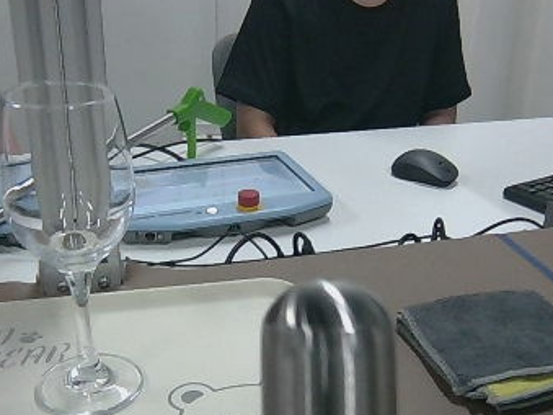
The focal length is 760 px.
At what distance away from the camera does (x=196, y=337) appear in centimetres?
56.2

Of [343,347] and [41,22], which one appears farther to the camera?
[41,22]

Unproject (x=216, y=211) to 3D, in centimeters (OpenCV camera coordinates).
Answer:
(-7.9, 0.6, 100.3)

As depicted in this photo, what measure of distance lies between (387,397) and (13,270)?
849 millimetres

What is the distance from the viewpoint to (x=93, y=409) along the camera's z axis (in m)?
0.473

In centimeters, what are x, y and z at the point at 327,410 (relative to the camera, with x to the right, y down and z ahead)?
(0.7, 2.7, 10.1)

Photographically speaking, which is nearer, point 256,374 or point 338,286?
point 338,286

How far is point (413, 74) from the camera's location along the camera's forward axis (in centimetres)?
163.3

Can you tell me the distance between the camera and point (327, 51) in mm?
1569

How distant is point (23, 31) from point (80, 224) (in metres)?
0.185

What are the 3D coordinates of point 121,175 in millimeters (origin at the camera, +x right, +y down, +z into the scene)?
(-88, -18, 435)

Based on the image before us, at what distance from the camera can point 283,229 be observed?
1.001m

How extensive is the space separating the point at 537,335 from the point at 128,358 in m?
0.296

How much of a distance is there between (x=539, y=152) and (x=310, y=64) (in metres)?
0.493

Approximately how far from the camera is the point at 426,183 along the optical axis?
3.884 ft

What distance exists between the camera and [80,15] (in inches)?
21.38

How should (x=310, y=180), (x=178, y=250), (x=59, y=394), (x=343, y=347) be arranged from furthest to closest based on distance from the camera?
(x=310, y=180) > (x=178, y=250) > (x=59, y=394) > (x=343, y=347)

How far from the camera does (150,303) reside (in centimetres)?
60.2

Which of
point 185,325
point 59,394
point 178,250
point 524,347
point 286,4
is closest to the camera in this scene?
point 59,394

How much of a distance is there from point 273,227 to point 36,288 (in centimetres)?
42.8

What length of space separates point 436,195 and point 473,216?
91 mm

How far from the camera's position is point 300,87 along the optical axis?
1.585 m

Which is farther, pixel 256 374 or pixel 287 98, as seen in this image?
pixel 287 98
